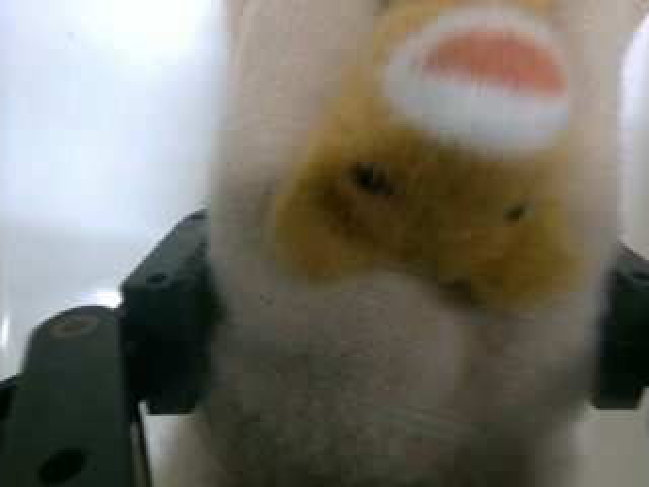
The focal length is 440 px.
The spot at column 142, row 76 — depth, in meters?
Approximately 0.115 m
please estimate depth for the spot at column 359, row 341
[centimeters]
Approximately 7.2 cm
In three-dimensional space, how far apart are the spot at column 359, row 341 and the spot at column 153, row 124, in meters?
Approximately 0.083 m
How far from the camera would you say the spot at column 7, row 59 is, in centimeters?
Approximately 11.1 cm
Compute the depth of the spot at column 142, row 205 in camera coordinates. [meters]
Approximately 0.121 m
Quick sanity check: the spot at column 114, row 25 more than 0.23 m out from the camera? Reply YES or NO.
NO
